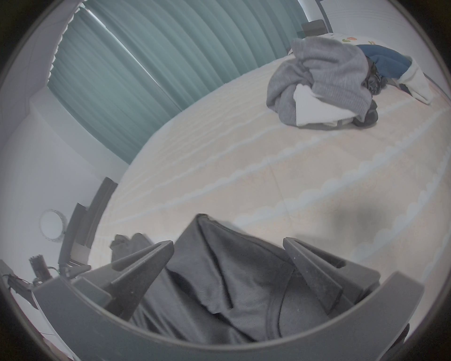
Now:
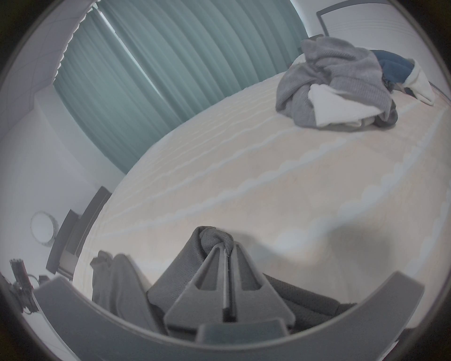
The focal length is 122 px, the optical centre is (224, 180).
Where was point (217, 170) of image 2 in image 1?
[214, 161]
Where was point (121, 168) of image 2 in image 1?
[125, 158]
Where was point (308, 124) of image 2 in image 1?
[290, 123]
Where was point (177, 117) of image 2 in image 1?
[177, 106]
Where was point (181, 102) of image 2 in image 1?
[181, 91]
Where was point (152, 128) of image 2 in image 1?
[152, 118]
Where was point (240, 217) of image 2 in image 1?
[230, 198]
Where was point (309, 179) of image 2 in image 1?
[281, 171]
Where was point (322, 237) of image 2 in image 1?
[284, 213]
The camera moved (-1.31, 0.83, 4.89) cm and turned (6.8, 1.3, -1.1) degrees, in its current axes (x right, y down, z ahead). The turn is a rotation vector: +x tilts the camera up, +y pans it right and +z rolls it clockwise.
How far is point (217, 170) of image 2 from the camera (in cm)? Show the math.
Match in image 1: (214, 161)
Lens distortion: small
Without the rotation = (214, 161) rotated by (-6.8, -1.3, 1.1) degrees = (212, 175)
Parallax in x = 212 - 217 = -5 px, too small to triangulate
Depth by eye ≈ 20.5 cm
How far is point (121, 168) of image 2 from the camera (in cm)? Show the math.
Match in image 1: (125, 158)
Lens distortion: too large to triangulate
Depth by eye ≈ 186.3 cm
